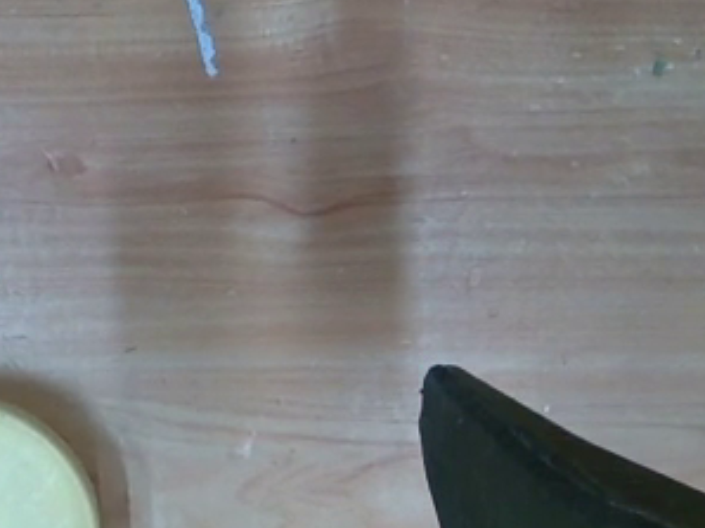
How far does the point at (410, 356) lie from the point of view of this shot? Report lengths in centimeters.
23.5 centimeters
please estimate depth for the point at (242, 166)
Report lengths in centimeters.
22.4 centimeters
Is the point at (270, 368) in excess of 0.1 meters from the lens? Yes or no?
yes
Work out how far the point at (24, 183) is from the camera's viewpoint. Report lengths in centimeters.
21.9 centimeters
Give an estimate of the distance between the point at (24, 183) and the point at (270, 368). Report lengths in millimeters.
77 millimeters
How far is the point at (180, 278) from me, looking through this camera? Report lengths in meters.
0.226 meters
